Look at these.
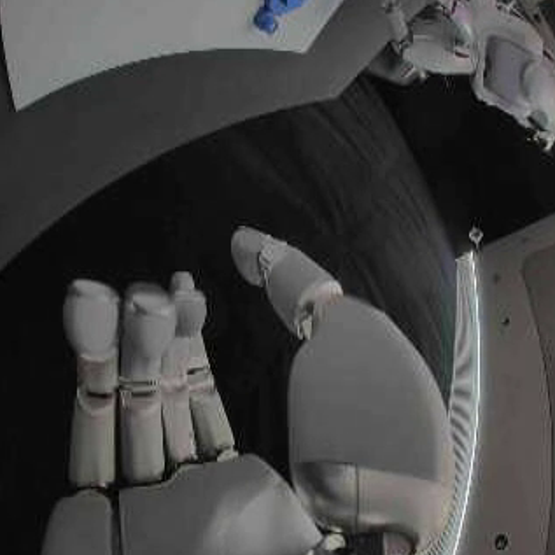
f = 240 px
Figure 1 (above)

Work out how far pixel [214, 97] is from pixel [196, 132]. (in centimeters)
5.9 cm or so.
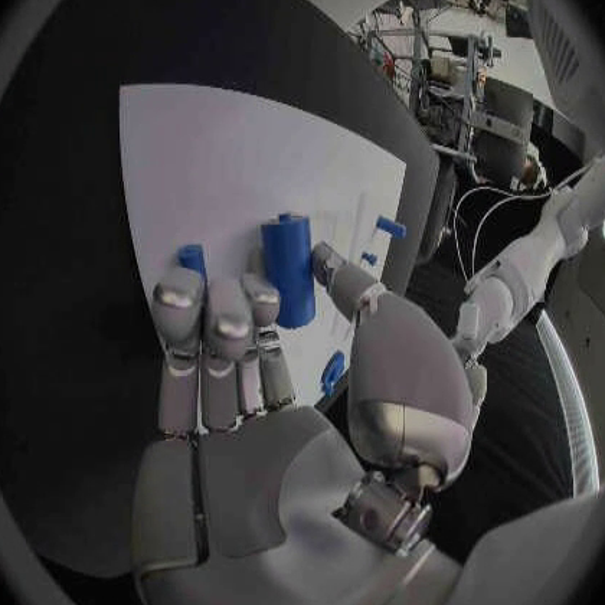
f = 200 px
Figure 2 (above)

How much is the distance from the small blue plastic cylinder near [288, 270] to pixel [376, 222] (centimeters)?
About 19.1 cm, straight-line.
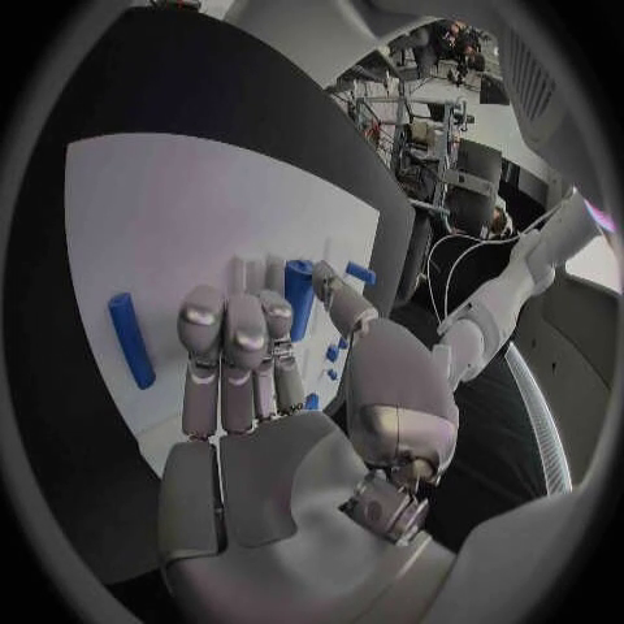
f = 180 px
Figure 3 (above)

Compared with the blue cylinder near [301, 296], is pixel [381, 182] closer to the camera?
No.
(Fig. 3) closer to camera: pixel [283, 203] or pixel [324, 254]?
Should be pixel [283, 203].
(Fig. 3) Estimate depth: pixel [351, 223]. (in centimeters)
It's roughly 22.4 cm from the lens.
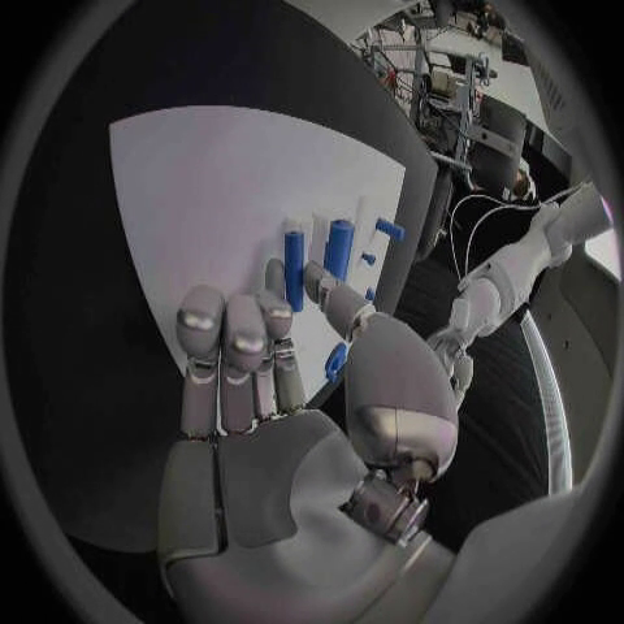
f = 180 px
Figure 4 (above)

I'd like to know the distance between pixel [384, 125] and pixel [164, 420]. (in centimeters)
Around 37.6 cm.
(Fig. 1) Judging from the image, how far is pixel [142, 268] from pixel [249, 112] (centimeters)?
Approximately 29.9 cm.
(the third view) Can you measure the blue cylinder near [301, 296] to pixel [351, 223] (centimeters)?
approx 13.2 cm
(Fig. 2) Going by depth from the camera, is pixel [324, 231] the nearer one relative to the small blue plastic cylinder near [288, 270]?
No.
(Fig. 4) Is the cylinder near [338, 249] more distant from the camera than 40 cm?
No.
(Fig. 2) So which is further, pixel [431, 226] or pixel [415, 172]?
Pixel [431, 226] is further.
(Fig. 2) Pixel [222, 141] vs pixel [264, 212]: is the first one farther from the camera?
No.
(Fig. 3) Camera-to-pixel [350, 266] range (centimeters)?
I'd say 24.0 cm.
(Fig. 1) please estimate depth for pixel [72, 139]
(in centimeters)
Pixel [72, 139] sits about 14.3 cm away.
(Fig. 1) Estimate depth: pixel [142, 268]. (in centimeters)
27.9 cm from the camera.
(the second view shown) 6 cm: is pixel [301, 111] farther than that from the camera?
Yes.
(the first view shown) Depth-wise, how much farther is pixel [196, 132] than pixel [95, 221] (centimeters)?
Depth difference is 9.0 cm.
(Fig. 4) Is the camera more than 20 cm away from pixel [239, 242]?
No.
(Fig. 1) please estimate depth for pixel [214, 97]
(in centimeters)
Pixel [214, 97] sits about 28.2 cm away.
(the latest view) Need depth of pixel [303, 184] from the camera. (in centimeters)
It's about 13.1 cm away.
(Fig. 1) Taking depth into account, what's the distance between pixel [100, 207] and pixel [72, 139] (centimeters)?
Looks like 11.0 cm.
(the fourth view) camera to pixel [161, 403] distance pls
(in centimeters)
Depth: 11.9 cm.
